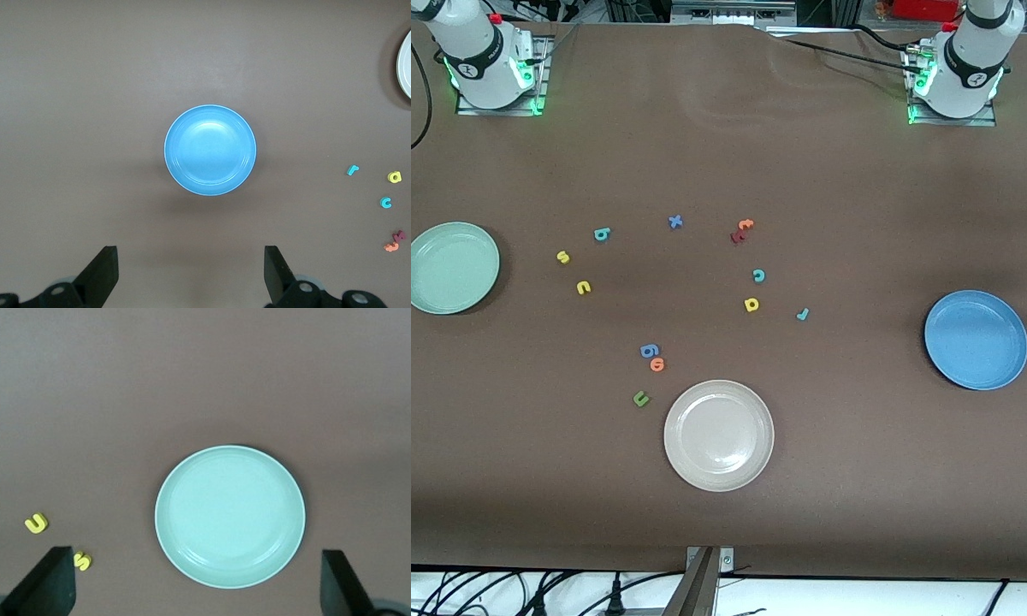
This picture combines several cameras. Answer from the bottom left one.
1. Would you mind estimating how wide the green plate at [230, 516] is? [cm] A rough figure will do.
About 20 cm, judging by the image.
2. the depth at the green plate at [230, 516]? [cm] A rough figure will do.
Estimated at 57 cm.
